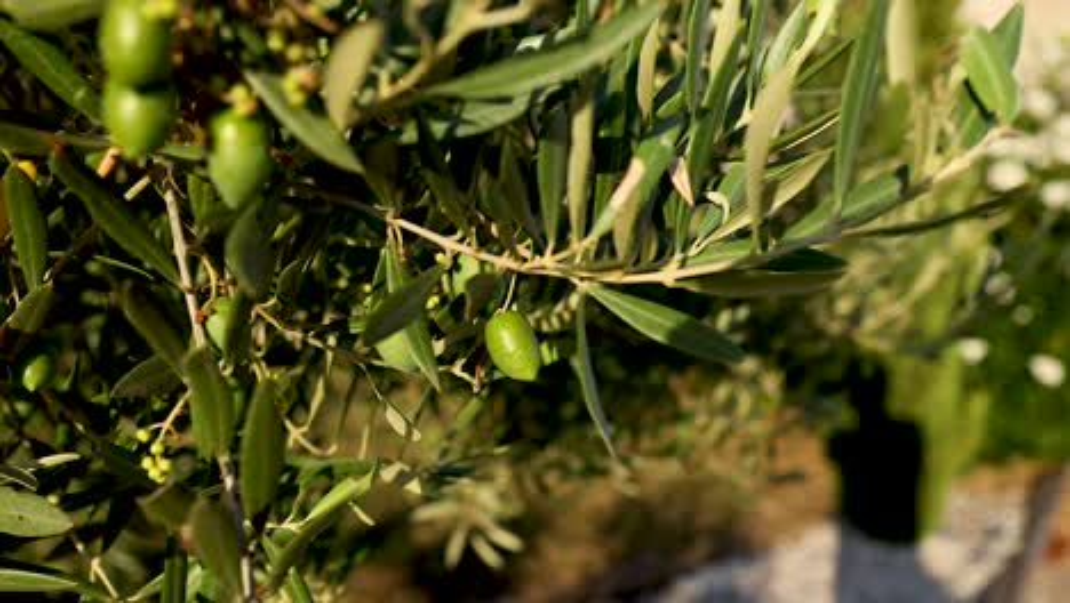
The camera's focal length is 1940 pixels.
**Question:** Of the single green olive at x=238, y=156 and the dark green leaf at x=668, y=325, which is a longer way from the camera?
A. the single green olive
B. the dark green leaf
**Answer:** B

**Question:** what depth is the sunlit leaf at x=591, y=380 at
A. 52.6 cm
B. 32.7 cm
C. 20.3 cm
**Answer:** A

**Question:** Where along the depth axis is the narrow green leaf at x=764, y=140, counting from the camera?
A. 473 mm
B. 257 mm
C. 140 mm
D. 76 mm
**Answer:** A

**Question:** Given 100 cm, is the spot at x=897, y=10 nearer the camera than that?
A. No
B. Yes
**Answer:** B

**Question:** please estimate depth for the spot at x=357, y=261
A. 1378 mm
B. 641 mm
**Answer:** B

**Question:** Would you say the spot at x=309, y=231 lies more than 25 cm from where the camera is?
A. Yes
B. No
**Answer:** A

